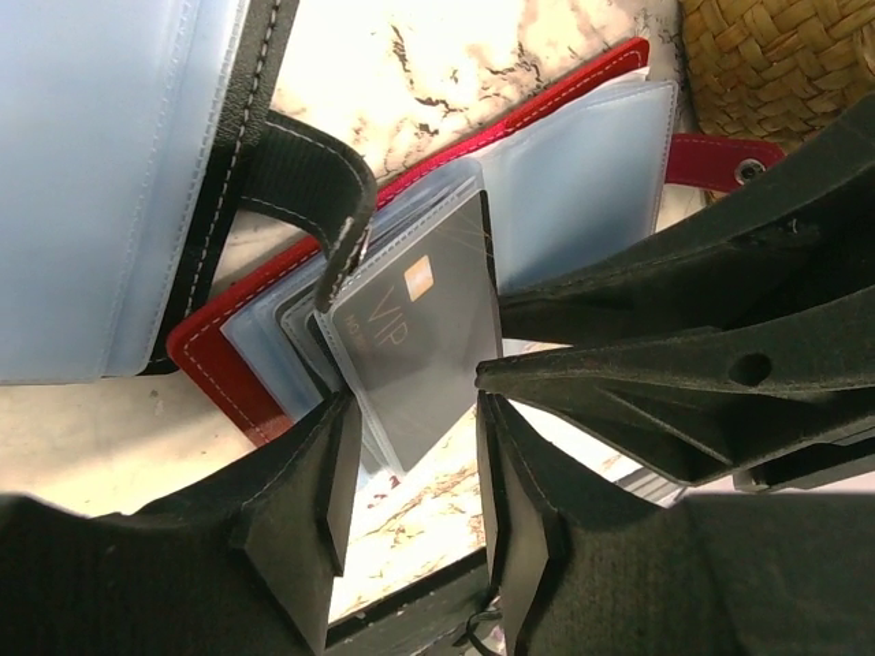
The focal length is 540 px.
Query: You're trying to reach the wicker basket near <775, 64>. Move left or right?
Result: Right
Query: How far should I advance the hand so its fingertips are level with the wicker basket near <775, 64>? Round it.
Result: 8 cm
